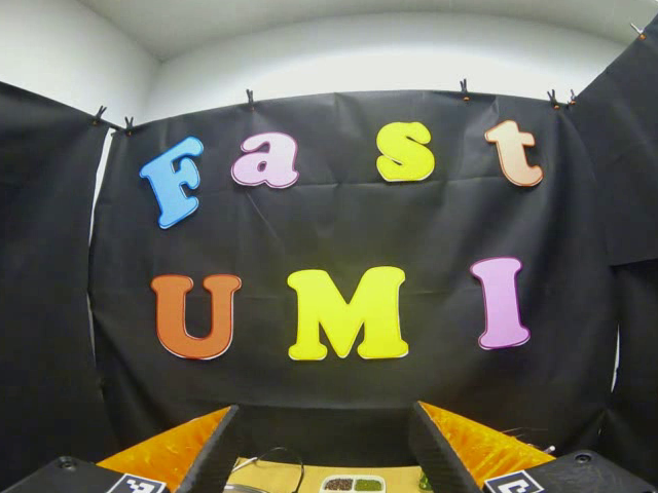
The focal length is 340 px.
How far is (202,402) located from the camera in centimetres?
85.2

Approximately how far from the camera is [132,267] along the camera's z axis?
982mm

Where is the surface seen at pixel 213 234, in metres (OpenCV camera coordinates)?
(-0.359, -0.045, 0.977)

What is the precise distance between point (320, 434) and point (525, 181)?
3.450 feet

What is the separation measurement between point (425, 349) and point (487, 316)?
207 mm

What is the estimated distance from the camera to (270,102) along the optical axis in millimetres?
1036

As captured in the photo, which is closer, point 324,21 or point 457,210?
point 457,210

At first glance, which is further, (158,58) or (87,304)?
(158,58)

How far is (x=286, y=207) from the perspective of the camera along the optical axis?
963 millimetres

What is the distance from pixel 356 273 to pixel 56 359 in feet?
3.421

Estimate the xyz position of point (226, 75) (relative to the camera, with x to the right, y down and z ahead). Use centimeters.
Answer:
(-50.5, -97.7, 138.3)

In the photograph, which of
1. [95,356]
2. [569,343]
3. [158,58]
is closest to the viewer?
[569,343]

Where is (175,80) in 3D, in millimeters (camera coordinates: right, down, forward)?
(-845, -1063, 1470)

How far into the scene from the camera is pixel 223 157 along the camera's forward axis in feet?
3.352

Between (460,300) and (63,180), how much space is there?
1.404 metres

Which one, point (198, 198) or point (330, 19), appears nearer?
point (198, 198)

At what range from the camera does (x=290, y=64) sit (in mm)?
1305

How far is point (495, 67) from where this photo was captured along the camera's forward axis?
97.5 centimetres

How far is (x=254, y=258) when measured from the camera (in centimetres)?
94.9

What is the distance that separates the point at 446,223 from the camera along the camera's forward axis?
890 mm

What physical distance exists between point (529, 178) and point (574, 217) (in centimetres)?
19.5

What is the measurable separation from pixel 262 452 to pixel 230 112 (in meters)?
1.287

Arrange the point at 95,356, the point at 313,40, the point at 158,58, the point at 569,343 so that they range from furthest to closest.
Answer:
the point at 158,58 > the point at 313,40 > the point at 95,356 > the point at 569,343
